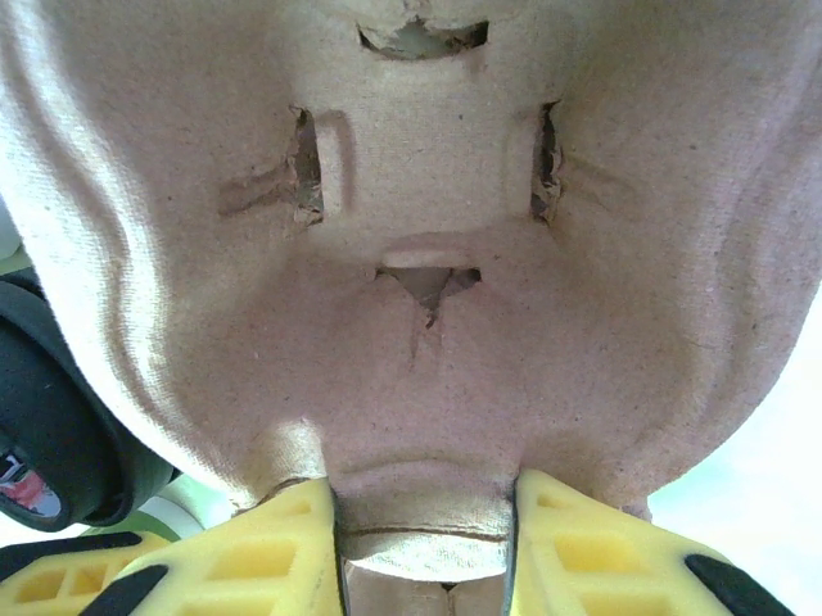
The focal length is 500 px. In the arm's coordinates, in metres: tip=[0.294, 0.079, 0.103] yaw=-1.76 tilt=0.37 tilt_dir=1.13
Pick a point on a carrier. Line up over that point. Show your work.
Carrier: pixel (424, 231)
Going straight down, the gripper lands at: (424, 504)
Error right in the picture ≈ -0.012 m
Error up in the picture ≈ 0.043 m
Picture right, in the arm's axes = (cos(yaw), sin(yaw)) = (cos(-1.76), sin(-1.76)) = (-0.188, -0.982)
Picture up, in the arm's axes = (-sin(yaw), cos(yaw)) = (0.982, -0.188)
Move = error right × picture right + error up × picture up = -0.012 × (-0.188, -0.982) + 0.043 × (0.982, -0.188) = (0.044, 0.004) m
Goal = tip + move = (0.294, 0.079) + (0.044, 0.004) = (0.338, 0.083) m
Length of the move = √(0.044² + 0.004²) = 0.044 m
Already lined up (within 0.02 m)? 0.044 ≥ 0.02, so no
